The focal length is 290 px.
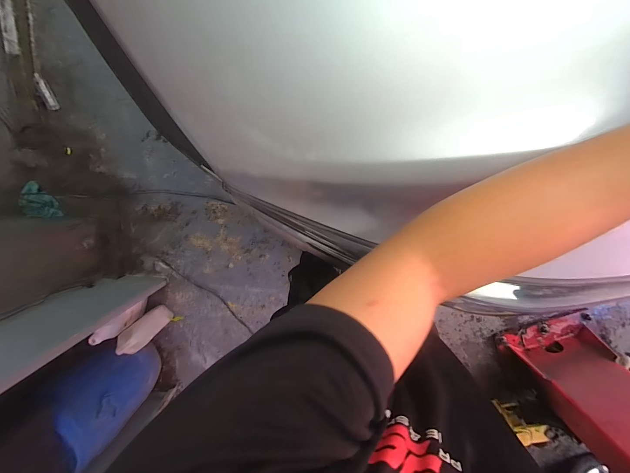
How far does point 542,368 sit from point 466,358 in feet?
0.964

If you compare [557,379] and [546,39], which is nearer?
[546,39]

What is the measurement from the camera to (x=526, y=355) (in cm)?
128.8

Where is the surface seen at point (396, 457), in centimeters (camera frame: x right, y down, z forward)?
(4.3, 11.8, 15.4)

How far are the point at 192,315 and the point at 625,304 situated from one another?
1.991 m

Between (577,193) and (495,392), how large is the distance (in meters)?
1.584

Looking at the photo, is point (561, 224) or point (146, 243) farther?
point (146, 243)

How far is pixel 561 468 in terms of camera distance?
4.685 feet

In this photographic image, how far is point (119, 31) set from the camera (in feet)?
1.241

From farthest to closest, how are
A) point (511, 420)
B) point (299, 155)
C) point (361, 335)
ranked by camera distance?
point (511, 420) > point (299, 155) > point (361, 335)

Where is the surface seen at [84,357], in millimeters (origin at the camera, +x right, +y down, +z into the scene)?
(-933, 487, 1149)

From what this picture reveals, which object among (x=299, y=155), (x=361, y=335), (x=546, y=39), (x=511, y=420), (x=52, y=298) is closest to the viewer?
(x=361, y=335)

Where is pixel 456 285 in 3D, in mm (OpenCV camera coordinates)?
(112, 39, 228)

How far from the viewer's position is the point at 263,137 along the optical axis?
35.2 centimetres

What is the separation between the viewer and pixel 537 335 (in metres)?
1.320

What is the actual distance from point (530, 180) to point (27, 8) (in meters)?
1.936

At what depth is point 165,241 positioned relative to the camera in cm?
135.5

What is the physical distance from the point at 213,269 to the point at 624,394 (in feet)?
5.510

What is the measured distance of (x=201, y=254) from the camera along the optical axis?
1371 mm

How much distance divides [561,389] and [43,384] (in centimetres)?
195.1

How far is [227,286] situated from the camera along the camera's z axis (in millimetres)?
1394

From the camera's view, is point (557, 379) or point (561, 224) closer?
point (561, 224)

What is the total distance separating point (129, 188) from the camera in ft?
4.314
